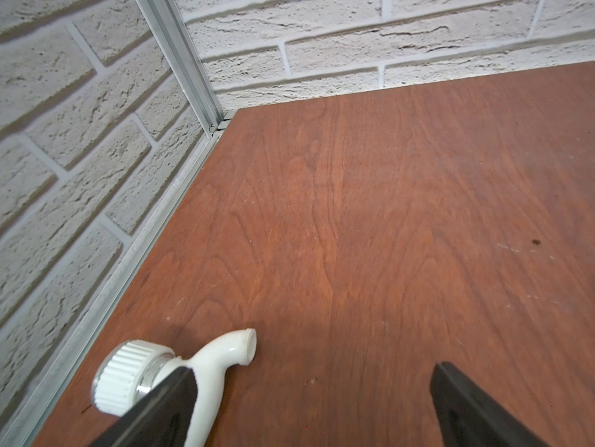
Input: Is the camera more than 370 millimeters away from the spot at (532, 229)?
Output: No.
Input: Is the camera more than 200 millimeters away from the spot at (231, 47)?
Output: Yes.
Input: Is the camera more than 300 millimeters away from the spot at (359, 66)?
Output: Yes.
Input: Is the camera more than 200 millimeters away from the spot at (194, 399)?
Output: No.
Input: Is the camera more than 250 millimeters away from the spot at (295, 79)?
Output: Yes.
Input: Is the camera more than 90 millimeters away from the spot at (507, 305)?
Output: Yes.
